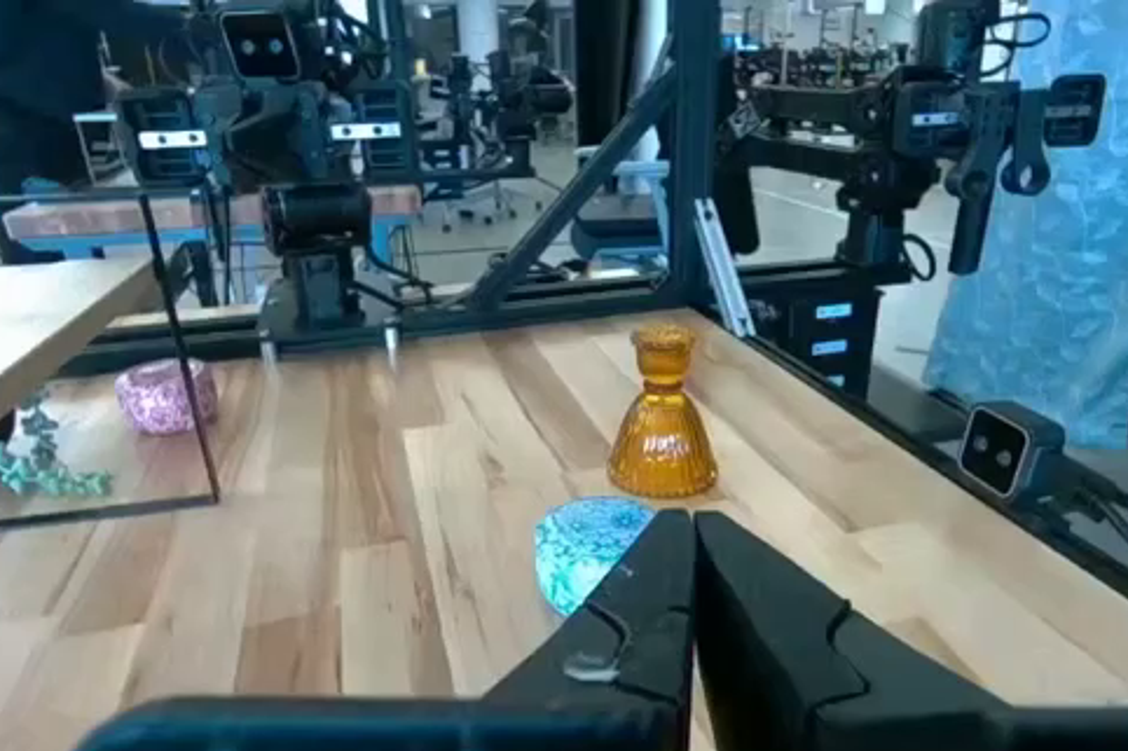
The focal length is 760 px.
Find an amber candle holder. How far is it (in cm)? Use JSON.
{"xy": [663, 466], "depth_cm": 46.5}
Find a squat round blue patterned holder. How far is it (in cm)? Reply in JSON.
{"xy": [590, 527], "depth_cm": 35.8}
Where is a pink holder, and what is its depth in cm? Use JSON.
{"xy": [148, 387], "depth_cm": 52.3}
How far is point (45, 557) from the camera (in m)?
0.405
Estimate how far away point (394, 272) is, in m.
0.789
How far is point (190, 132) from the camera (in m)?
0.504
